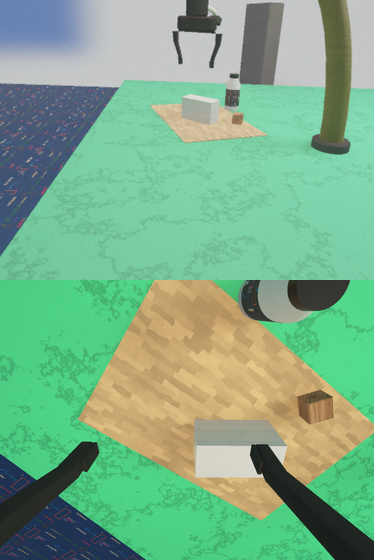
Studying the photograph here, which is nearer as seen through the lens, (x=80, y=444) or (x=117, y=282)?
(x=80, y=444)

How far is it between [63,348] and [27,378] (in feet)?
0.215

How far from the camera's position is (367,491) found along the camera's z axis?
0.358 m

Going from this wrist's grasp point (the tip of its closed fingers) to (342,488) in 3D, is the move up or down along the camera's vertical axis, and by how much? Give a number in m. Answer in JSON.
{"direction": "down", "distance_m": 0.094}

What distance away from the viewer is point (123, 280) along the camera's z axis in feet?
0.731

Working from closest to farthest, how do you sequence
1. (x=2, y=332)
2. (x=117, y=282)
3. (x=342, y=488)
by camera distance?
(x=117, y=282) → (x=2, y=332) → (x=342, y=488)

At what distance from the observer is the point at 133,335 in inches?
9.64

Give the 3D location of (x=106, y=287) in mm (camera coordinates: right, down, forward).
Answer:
(-85, -140, 226)

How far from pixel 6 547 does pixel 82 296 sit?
2.517 m

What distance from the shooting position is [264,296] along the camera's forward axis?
0.509 feet

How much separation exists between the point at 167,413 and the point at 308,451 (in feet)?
0.717

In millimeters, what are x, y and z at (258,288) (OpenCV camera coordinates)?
(55, -102, 165)

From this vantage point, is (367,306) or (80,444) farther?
(367,306)

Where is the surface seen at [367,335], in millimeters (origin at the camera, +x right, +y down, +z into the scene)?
(210, -98, 248)

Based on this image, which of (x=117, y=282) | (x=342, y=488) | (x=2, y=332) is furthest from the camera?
(x=342, y=488)

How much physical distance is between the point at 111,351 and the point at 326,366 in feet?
0.862

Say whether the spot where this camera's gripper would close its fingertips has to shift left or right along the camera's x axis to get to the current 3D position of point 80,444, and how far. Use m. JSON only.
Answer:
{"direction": "left", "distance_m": 0.061}

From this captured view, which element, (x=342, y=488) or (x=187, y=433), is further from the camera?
(x=342, y=488)

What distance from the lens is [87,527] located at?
1.753m

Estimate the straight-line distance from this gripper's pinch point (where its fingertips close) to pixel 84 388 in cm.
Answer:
19.0

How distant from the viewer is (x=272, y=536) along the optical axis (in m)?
0.409

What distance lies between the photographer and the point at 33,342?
25.0 centimetres

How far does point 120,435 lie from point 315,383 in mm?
269

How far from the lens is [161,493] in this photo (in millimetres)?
359

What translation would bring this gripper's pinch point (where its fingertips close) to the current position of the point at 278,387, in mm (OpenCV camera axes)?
(126, -61, 129)

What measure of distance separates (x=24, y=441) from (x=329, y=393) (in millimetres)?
430

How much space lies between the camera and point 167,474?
339 mm
